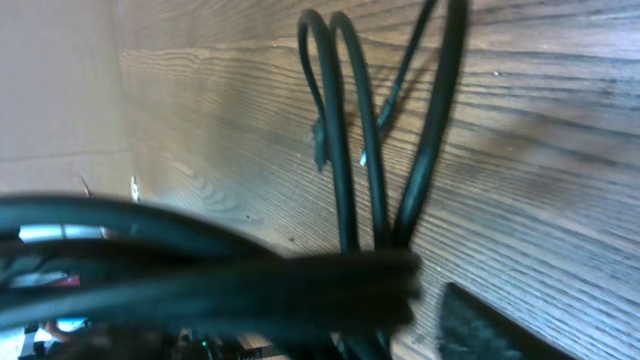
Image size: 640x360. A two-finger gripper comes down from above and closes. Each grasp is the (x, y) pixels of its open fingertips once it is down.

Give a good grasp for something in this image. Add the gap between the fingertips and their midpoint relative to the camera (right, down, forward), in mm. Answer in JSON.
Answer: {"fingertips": [[294, 63], [323, 47]], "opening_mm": 32, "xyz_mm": [-6, -83, 220]}

